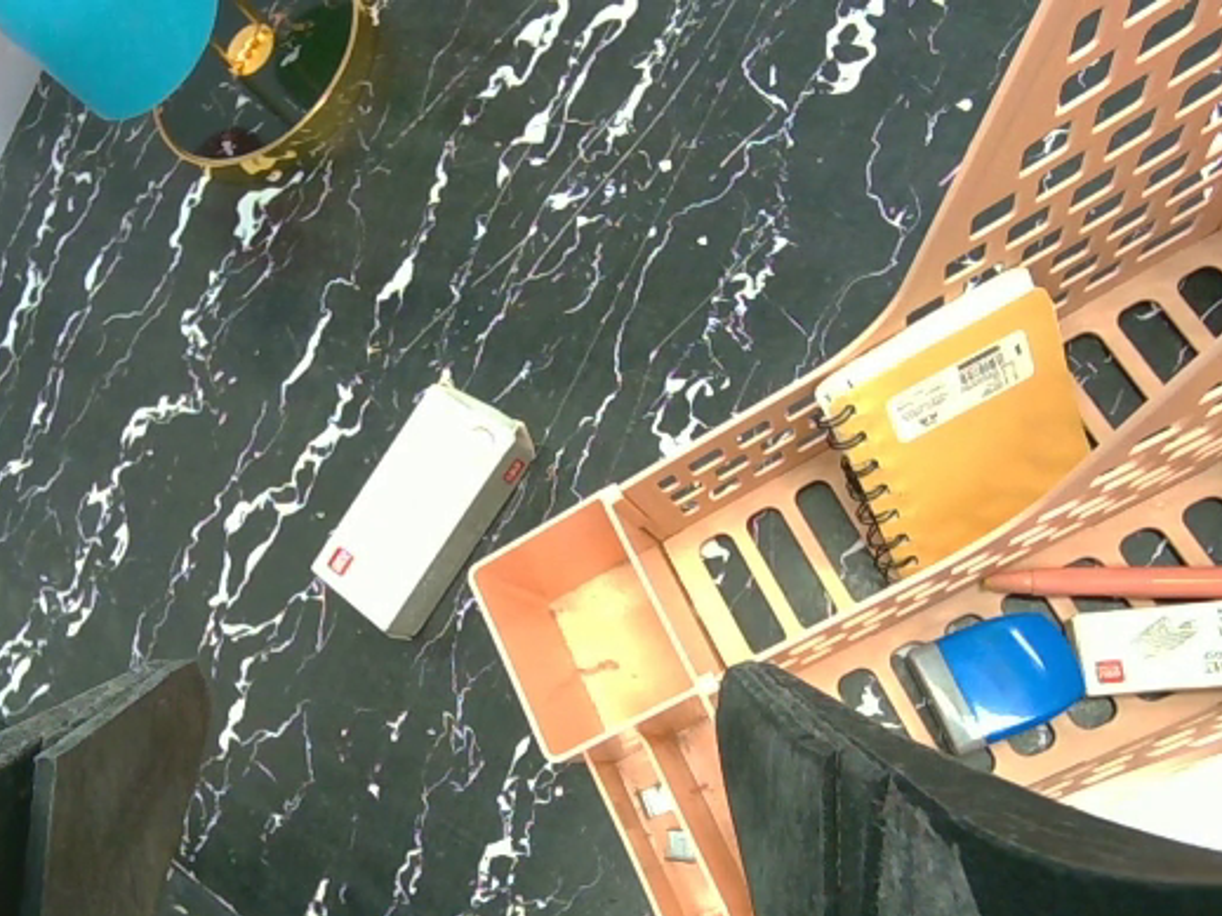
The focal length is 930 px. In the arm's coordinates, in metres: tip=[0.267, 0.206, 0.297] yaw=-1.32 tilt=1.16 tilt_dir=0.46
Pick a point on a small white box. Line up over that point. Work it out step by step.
Small white box: at (446, 476)
Going straight down, the gripper lands at: (748, 749)
Gap right in the image ≈ -0.125 m
Gap up in the image ≈ 0.128 m
Image right, in the arm's axes = (cos(yaw), sin(yaw)) = (cos(-1.32), sin(-1.32)) = (0.248, -0.969)
Image up, in the arm's axes = (-sin(yaw), cos(yaw)) = (0.969, 0.248)
Move = gap right * image right + gap up * image up = -0.125 * (0.248, -0.969) + 0.128 * (0.969, 0.248) = (0.093, 0.153) m
Target = tip + move = (0.267, 0.206) + (0.093, 0.153) = (0.360, 0.359) m
Length of the move = sqrt(0.093^2 + 0.153^2) = 0.179 m
Already lined up (within 0.02 m)? 0.179 >= 0.02, so no
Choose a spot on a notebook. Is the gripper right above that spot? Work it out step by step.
Notebook: at (954, 422)
Going straight down, the gripper lands at: (748, 749)
Gap right in the image ≈ 0.092 m
Gap up in the image ≈ 0.110 m
Image right, in the arm's axes = (cos(yaw), sin(yaw)) = (cos(-1.32), sin(-1.32)) = (0.248, -0.969)
Image up, in the arm's axes = (-sin(yaw), cos(yaw)) = (0.969, 0.248)
Move = gap right * image right + gap up * image up = 0.092 * (0.248, -0.969) + 0.110 * (0.969, 0.248) = (0.129, -0.062) m
Target = tip + move = (0.267, 0.206) + (0.129, -0.062) = (0.396, 0.144) m
Length of the move = sqrt(0.129^2 + (-0.062)^2) = 0.143 m
Lined up (within 0.02 m)? 0.143 >= 0.02, so no
